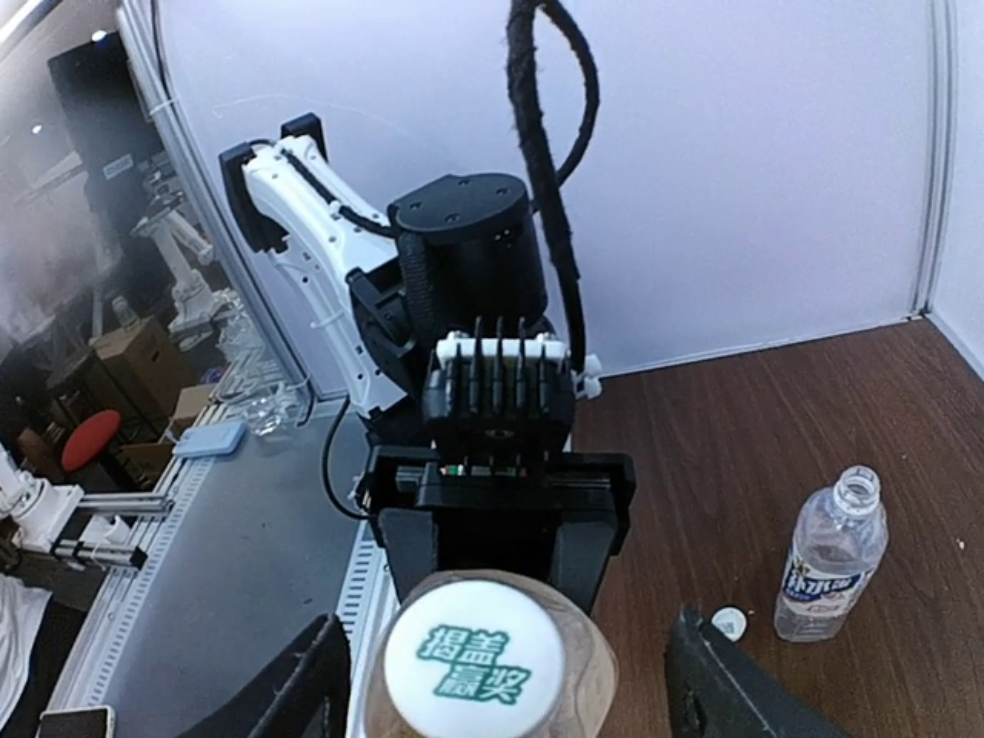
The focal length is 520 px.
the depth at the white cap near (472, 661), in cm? 6.9 cm
